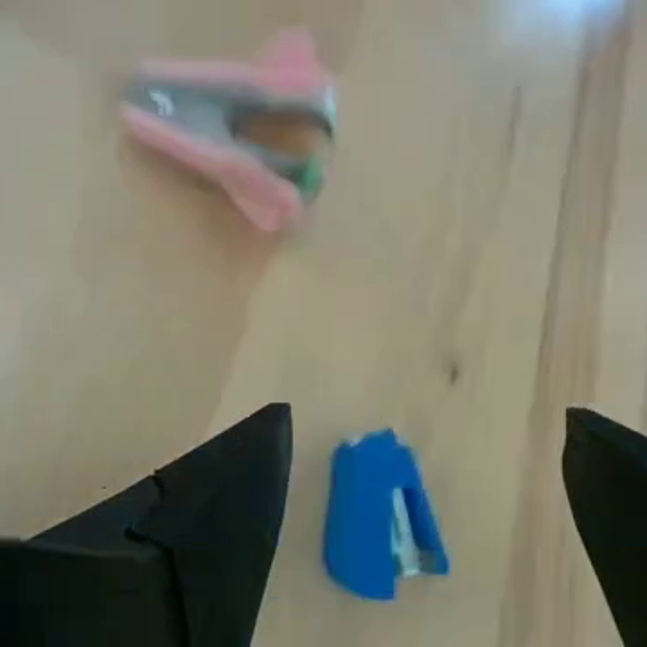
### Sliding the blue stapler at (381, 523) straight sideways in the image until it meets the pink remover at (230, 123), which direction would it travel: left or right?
left

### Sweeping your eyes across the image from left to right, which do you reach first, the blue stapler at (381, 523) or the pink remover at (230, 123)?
the pink remover

